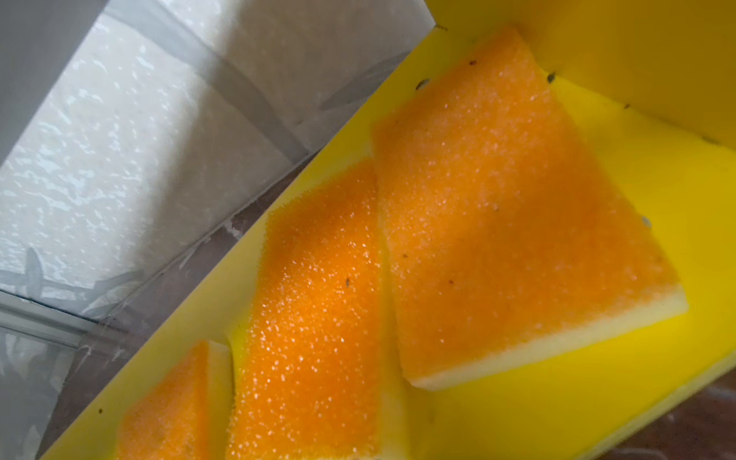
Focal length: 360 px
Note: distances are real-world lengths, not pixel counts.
Prompt: Quick check: how far is the spot at pixel 690,234 from the spot at pixel 484,122? Use a full sentence.
Response: In the real scene, the spot at pixel 690,234 and the spot at pixel 484,122 are separated by 67 millimetres, point to point.

Prompt: Quick check: how far is the spot at pixel 372,56 from the spot at pixel 403,213? Use a full sentence.
Response: In the real scene, the spot at pixel 372,56 and the spot at pixel 403,213 are separated by 175 millimetres, point to point.

Prompt: Quick check: how far is the spot at pixel 566,177 from the spot at pixel 643,118? Use a full sentence.
Response: In the real scene, the spot at pixel 566,177 and the spot at pixel 643,118 are separated by 40 millimetres, point to point.

